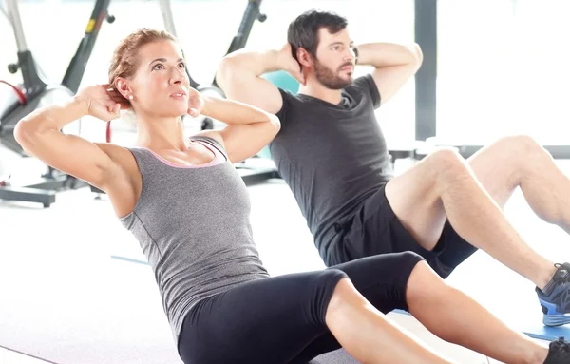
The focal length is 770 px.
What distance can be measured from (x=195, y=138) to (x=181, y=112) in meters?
0.17

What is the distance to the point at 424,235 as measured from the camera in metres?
2.18

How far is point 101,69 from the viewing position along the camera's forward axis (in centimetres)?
735

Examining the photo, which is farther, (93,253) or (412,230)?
(93,253)

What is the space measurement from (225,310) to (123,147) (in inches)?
19.1

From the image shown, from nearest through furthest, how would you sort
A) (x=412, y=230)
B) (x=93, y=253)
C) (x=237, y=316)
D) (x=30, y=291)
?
(x=237, y=316) → (x=412, y=230) → (x=30, y=291) → (x=93, y=253)

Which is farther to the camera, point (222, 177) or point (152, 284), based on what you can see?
point (152, 284)

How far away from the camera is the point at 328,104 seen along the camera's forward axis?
2.53 metres

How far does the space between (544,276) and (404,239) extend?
390mm

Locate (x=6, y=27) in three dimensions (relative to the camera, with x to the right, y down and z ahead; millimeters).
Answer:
(-2432, -1351, 6688)

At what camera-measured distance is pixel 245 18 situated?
17.2 ft

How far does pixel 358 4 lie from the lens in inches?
250

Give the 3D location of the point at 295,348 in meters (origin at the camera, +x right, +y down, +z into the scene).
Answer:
(0.02, 0.35, 1.63)

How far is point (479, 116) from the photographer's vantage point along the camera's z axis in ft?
20.0

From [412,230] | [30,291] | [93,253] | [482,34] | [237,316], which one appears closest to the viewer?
[237,316]

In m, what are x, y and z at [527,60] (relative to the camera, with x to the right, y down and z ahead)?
(2.03, -1.01, 6.40)

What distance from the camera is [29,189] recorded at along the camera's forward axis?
468 cm

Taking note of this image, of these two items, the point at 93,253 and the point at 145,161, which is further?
the point at 93,253

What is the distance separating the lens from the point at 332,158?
241 cm

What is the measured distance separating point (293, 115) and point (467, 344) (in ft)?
3.46

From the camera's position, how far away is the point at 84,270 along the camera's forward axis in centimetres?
309

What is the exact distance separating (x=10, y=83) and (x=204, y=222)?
3282 millimetres

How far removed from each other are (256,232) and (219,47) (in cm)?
410
